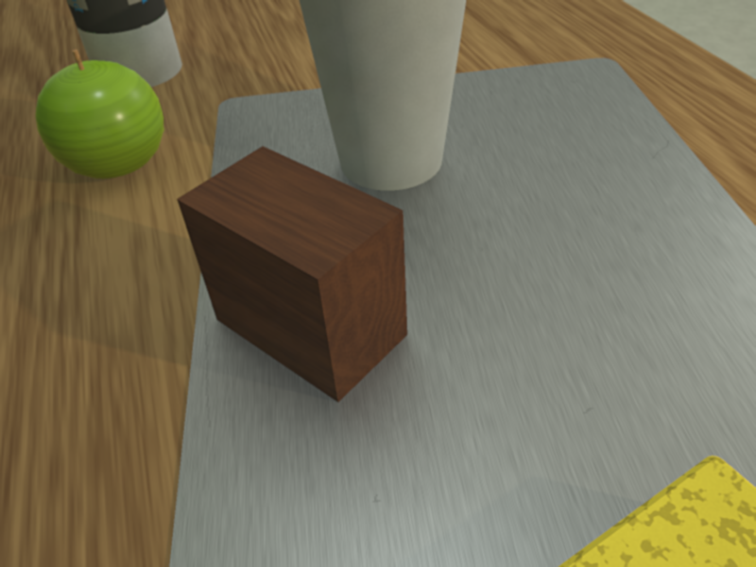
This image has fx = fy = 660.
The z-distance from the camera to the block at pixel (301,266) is 21.5 centimetres.
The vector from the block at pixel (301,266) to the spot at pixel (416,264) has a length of 10.5 centimetres.
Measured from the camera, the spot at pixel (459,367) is 26.5 centimetres away.
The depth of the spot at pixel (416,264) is 31.0 centimetres.
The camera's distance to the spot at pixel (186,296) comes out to 30.5 centimetres.
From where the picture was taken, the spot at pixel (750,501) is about 18.1 centimetres away.
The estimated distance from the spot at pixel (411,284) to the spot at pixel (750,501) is 15.9 centimetres.
